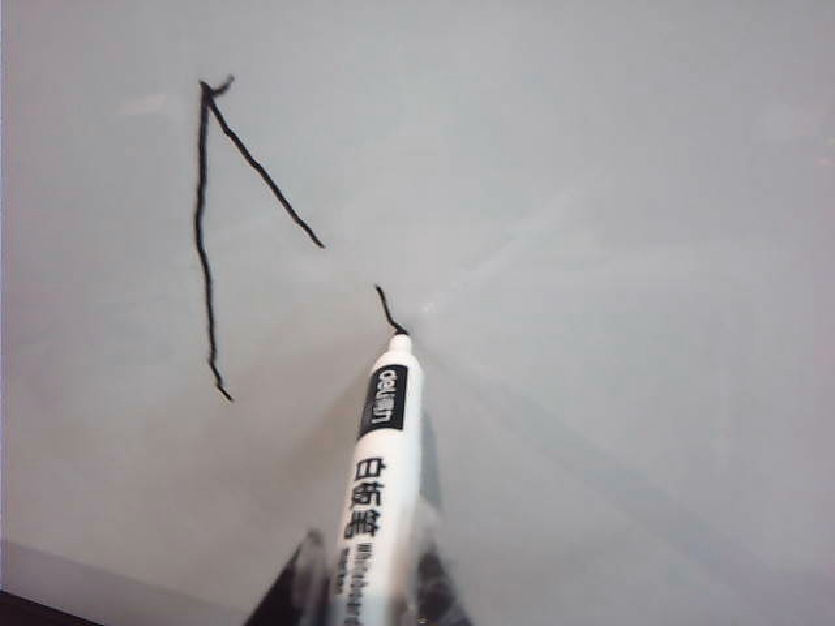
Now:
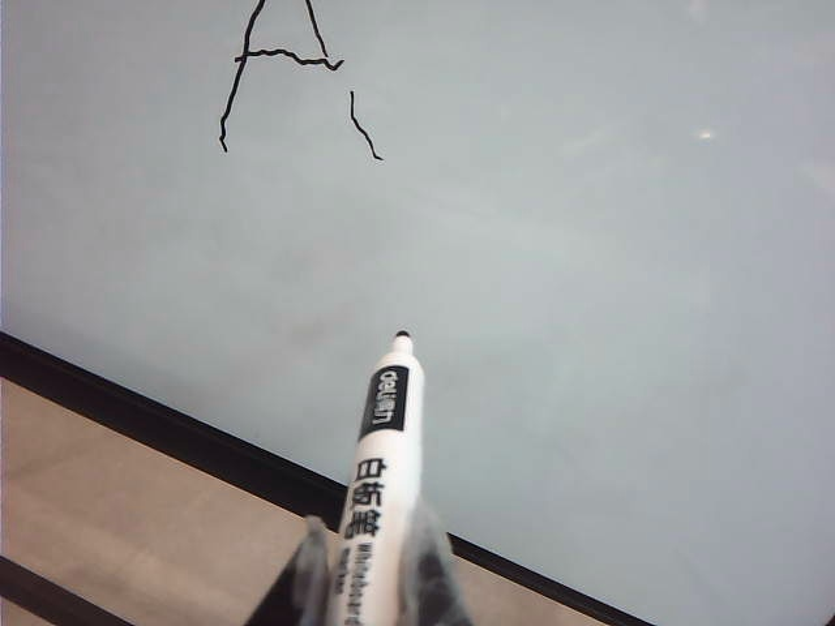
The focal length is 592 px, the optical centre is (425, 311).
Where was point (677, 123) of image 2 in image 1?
out of view
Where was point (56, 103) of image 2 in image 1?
[20, 382]
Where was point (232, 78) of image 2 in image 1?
[204, 307]
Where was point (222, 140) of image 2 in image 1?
[221, 387]
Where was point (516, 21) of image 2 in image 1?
[641, 92]
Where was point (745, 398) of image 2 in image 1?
out of view
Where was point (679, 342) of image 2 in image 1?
out of view
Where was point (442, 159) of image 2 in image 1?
[563, 351]
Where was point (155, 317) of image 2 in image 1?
[226, 596]
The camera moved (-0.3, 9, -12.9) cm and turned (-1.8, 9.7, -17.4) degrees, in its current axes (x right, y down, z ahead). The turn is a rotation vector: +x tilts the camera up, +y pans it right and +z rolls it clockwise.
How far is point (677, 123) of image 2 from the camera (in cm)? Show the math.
Same point in image 1: out of view, so can't triangulate
Depth by eye ≈ 25.8 cm
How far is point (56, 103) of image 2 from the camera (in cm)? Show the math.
Same point in image 1: (20, 382)
Lens distortion: small
Without the rotation = (20, 382) rotated by (1.8, -9.7, 17.4) degrees = (-147, 213)
Shift in x = -147 - 56 = -203 px
Pixels from centre = -147 - 425 = -572 px
Depth = (focal length · move right - pixels from centre · move ahead) / shift = (592 · (-0.3) - (-572) · (-12.9)) / (-203) = (-177.6 - 7378.8) / (-203) = -7556.4 / (-203) = 37.2 cm
